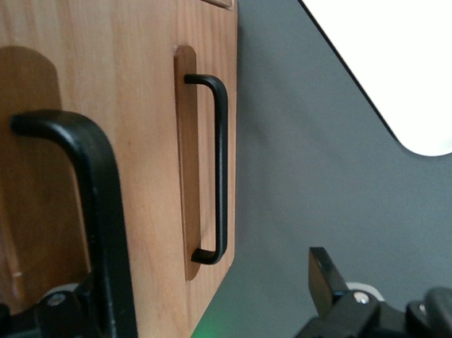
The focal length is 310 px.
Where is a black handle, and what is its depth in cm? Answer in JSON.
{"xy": [71, 131], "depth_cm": 11.0}
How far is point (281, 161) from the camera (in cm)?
37.3
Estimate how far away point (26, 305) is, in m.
0.126
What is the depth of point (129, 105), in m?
0.179
